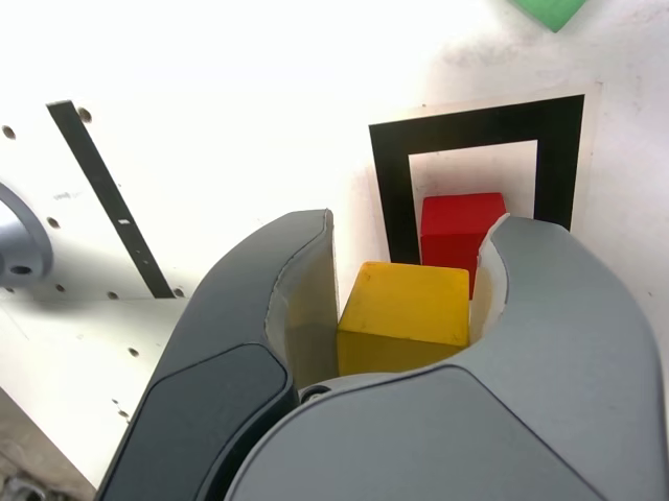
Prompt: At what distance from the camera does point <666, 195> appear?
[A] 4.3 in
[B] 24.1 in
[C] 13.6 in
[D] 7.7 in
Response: [D] 7.7 in

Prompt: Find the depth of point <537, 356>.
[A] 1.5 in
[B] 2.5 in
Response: [B] 2.5 in

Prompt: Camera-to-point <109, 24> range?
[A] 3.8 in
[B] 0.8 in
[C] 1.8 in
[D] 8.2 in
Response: [D] 8.2 in

